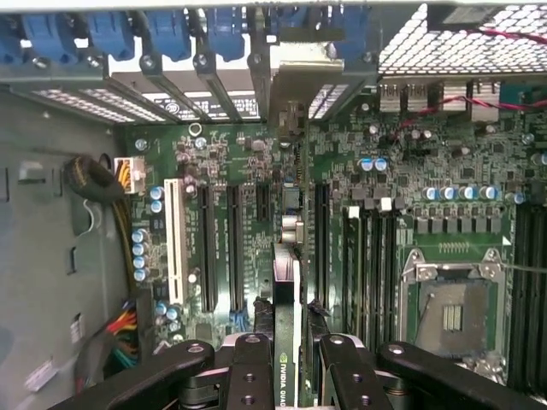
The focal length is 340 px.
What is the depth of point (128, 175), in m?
0.21
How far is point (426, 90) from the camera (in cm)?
21.5
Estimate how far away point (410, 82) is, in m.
0.21
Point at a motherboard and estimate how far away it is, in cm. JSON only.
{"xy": [413, 204], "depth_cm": 23.8}
